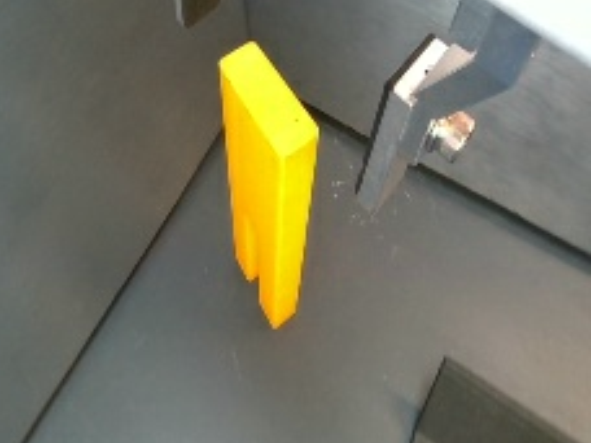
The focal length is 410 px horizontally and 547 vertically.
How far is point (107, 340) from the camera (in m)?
0.284
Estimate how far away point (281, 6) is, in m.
0.369
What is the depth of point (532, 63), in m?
0.298
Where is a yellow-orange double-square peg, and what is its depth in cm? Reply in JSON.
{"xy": [270, 138], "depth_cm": 16.8}
